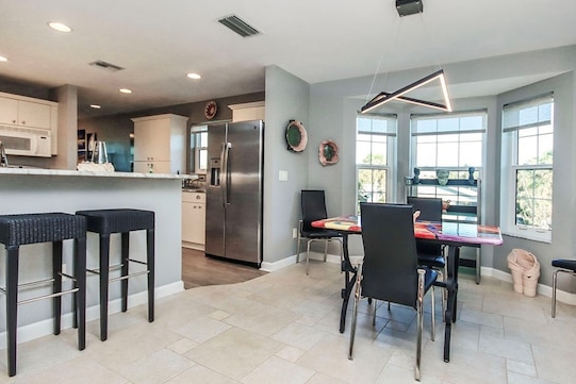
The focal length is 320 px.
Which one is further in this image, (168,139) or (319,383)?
(168,139)

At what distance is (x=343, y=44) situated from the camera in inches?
125

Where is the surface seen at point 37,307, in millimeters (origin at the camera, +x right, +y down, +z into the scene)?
(-1660, 774, 2245)

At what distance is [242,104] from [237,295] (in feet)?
9.34

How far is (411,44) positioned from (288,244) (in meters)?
2.68

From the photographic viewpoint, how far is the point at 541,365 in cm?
187

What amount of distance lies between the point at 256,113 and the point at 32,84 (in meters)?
3.41

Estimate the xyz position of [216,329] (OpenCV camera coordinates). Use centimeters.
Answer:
(-51, 100, 238)

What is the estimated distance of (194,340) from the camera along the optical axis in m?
2.21

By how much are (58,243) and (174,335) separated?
3.25 feet

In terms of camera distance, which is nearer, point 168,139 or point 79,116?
point 168,139

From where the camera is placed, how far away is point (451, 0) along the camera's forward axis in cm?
233

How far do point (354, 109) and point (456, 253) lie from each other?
8.41 ft

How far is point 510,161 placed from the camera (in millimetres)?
3662

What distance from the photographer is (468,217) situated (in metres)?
3.77

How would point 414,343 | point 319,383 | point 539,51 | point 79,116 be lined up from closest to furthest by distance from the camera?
point 319,383 < point 414,343 < point 539,51 < point 79,116

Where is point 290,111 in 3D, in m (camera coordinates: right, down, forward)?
(0.04, -1.04, 4.18)

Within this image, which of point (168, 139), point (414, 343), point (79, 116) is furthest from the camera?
point (79, 116)

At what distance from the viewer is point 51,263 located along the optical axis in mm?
2284

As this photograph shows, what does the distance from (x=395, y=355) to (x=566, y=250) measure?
2292mm

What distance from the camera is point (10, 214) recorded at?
2110 mm

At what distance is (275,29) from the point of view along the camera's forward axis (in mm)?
2934

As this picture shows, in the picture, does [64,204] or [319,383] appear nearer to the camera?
[319,383]
